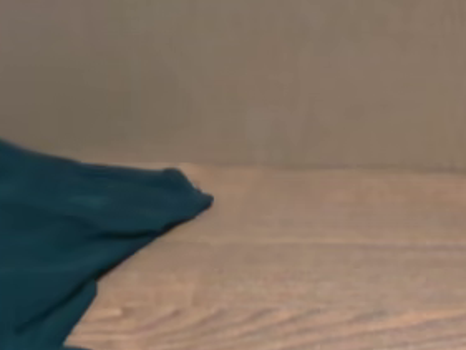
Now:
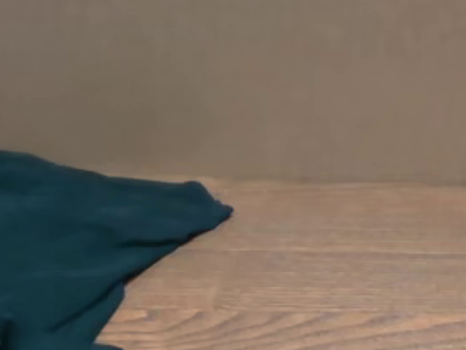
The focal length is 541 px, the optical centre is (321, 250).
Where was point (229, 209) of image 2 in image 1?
[209, 198]
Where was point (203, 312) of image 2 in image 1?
[180, 309]
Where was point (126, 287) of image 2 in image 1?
[99, 283]
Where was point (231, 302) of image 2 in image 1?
[210, 298]
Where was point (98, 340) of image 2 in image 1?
[68, 342]
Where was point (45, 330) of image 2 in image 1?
[10, 332]
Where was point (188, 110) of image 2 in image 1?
[165, 93]
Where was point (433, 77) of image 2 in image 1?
[422, 59]
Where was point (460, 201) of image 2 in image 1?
[449, 189]
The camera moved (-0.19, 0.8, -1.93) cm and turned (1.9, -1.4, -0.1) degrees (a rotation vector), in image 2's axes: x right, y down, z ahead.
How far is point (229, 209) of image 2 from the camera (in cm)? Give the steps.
Same point in image 1: (209, 198)
Lens distortion: small
Without the rotation = (209, 198) rotated by (-1.9, 1.4, 0.1) degrees = (223, 216)
Disparity in y = 216 - 209 = 7 px, too small to triangulate
Estimated depth ≈ 52.7 cm
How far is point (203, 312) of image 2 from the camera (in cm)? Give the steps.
Same point in image 1: (180, 309)
Lens distortion: small
Without the rotation = (180, 309) rotated by (-1.9, 1.4, 0.1) degrees = (193, 327)
Disparity in y = 327 - 312 = 15 px
Pixels from centre = 327 - 250 = 77 px
Depth = (focal length · move down - pixels from centre · move ahead) / disparity = (541 · 0.8 - 77 · (-1.93)) / 15 = (432.8 - (-148.61)) / 15 = 581.41 / 15 = 38.8 cm
